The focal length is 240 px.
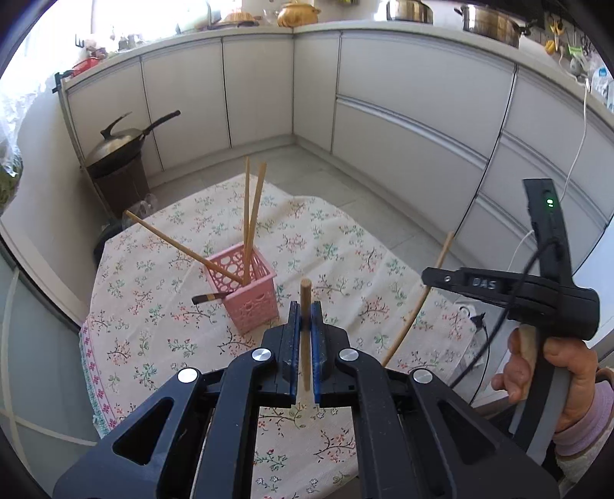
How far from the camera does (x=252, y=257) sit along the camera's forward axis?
0.323 meters

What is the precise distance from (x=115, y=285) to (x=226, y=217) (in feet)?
0.956

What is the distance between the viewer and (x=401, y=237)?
2.871 ft

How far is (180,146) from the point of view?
102.7 centimetres

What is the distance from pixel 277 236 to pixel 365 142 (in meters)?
0.701

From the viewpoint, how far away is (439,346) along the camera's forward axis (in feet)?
1.026

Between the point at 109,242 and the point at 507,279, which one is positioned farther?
the point at 109,242

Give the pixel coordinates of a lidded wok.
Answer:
[115,149]

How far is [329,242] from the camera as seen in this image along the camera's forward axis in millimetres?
462

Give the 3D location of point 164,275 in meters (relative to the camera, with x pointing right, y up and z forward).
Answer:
(-0.268, -0.046, 0.387)

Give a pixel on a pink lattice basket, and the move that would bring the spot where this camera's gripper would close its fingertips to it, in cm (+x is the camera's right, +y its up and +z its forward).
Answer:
(249, 295), offset (-6.9, -1.9, 14.6)

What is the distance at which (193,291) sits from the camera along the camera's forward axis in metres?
0.373

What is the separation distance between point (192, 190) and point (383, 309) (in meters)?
1.077

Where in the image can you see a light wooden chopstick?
(306,345)

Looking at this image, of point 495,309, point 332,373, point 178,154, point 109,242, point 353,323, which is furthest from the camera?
point 178,154

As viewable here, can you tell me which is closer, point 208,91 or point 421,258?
point 421,258

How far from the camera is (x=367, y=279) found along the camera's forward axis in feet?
1.326

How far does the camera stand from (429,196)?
30.30 inches

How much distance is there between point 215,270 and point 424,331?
331mm

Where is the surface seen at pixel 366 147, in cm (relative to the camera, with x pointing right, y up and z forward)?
(25.8, 45.0, 93.6)

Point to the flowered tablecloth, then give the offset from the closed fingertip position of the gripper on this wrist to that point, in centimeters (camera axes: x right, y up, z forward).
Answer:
(345, 245), offset (7.5, 4.5, 33.0)
